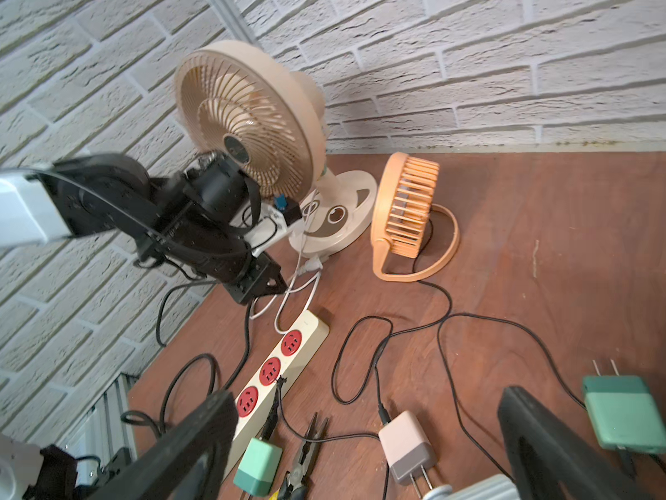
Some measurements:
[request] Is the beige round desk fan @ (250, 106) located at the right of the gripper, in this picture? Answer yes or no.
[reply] No
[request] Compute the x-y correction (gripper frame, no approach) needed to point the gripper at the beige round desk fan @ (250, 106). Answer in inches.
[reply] To center the beige round desk fan @ (250, 106) on the tool axis, the gripper moves 6.3 inches to the left and 3.0 inches up.
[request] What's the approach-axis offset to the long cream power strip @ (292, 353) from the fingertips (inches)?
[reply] Roughly 9.0 inches.
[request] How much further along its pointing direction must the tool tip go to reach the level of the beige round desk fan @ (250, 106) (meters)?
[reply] Something like 0.344 meters.
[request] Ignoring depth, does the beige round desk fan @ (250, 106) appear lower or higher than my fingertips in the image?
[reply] In the image, the beige round desk fan @ (250, 106) appears higher than the fingertips.
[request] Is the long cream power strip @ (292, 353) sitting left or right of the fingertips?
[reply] The long cream power strip @ (292, 353)? left.
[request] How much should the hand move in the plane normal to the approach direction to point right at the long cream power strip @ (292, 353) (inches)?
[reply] Shift 4.4 inches to the left and 8.5 inches down.
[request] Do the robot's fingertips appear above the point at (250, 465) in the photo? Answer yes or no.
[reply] Yes.
